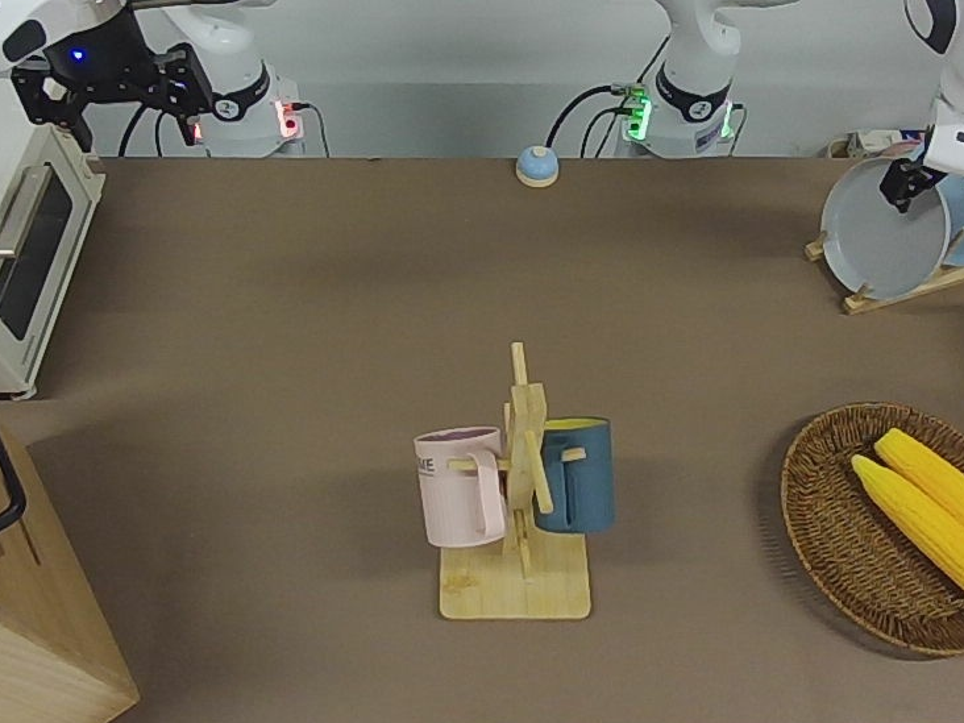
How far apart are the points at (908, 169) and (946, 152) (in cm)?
10.1
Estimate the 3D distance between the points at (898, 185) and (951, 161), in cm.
11.6
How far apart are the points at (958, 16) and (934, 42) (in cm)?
4.0
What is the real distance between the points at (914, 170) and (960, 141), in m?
0.108
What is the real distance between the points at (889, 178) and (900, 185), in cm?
1.8
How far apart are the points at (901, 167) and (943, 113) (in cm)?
10.5
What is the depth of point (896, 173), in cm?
93.7
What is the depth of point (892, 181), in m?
0.950
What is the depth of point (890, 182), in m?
0.950
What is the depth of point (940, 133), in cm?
82.9
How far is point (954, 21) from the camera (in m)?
0.771
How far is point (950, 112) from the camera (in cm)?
82.5
